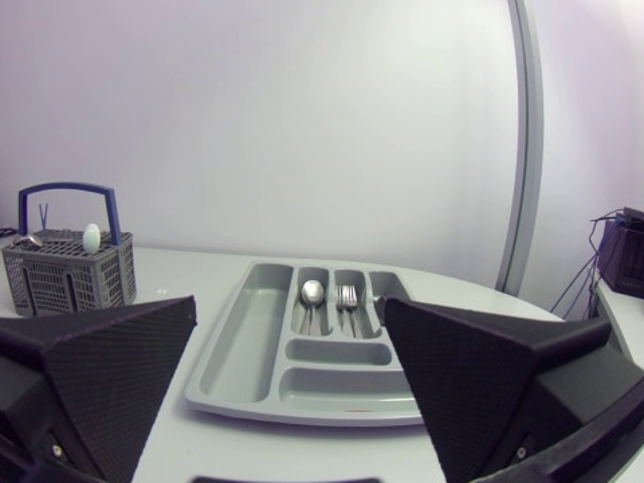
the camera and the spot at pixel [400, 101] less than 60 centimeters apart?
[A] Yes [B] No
B
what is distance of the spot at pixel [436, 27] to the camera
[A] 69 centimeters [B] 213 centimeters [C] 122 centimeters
A
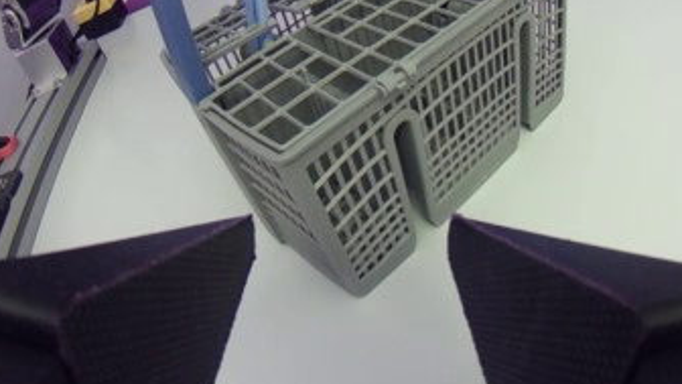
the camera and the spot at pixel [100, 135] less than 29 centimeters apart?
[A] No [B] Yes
A
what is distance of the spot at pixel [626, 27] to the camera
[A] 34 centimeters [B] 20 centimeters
A
